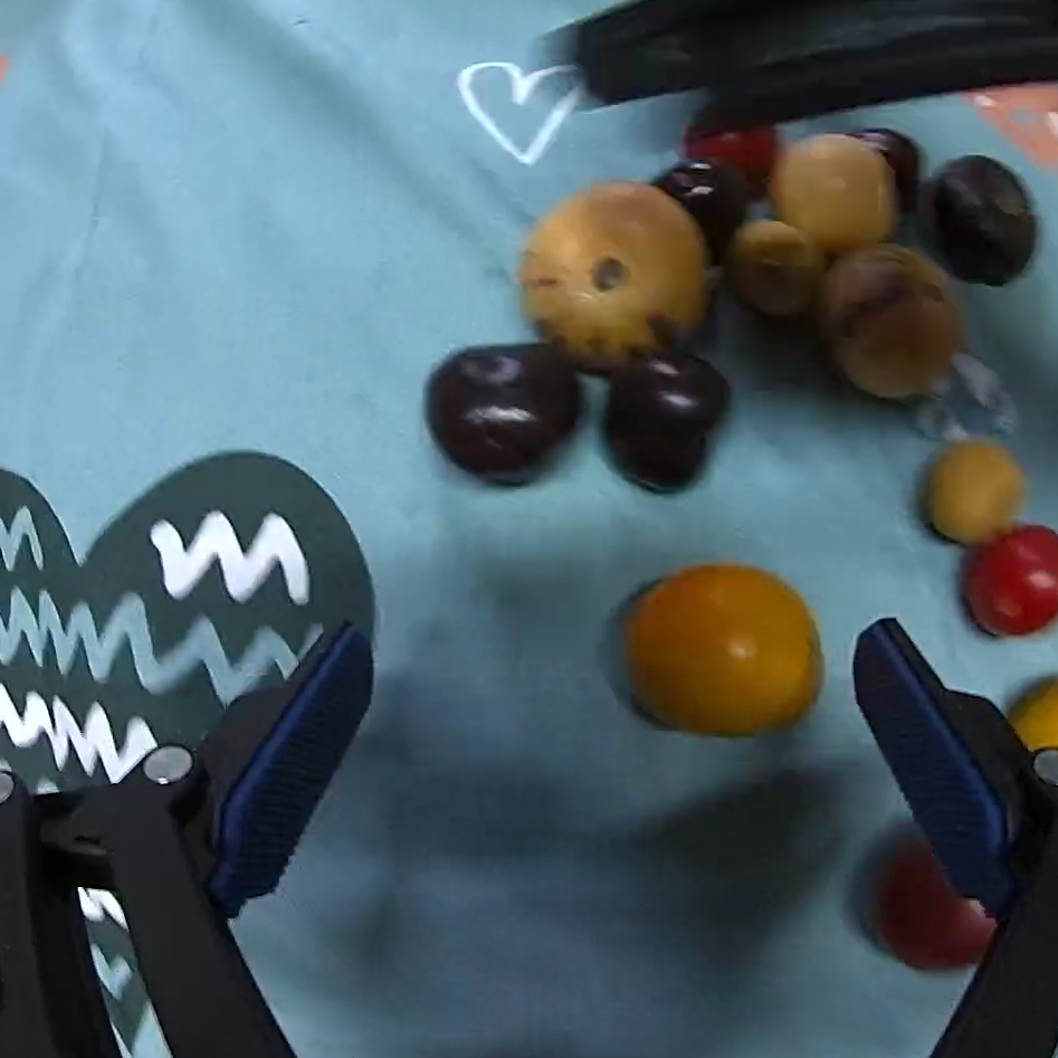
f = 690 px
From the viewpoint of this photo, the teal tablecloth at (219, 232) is 17 cm away.
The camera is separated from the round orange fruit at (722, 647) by 13 cm.
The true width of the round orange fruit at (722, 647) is 4 cm.
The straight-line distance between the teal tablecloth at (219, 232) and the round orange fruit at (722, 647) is 18 cm.
